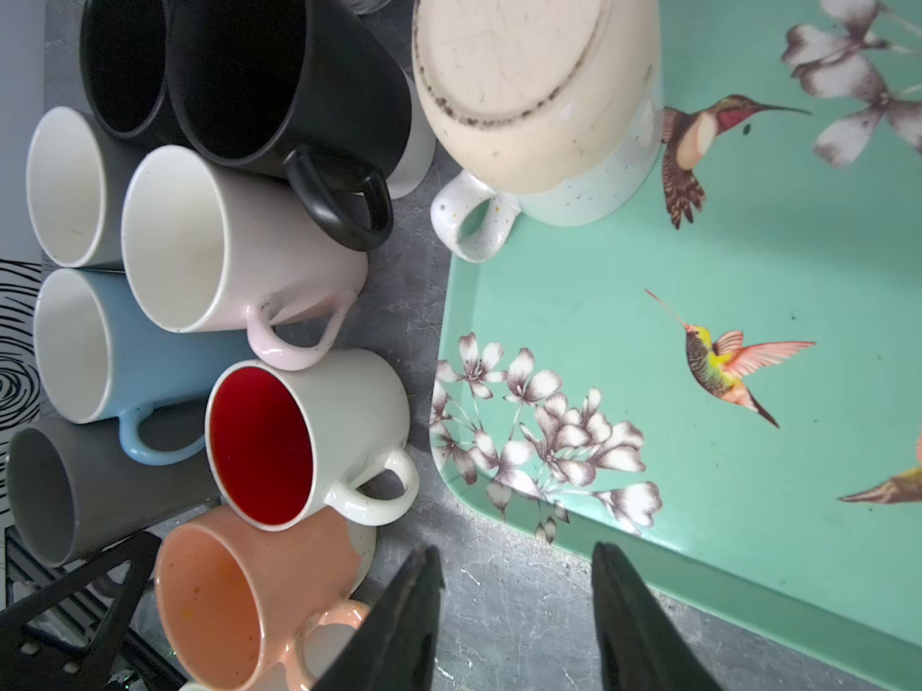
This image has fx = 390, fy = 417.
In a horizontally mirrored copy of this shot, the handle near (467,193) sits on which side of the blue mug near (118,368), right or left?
left
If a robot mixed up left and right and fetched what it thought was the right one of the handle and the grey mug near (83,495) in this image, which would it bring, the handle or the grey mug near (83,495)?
the grey mug
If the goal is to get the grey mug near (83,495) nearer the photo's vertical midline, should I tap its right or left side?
left
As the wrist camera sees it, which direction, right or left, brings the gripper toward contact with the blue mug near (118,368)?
left
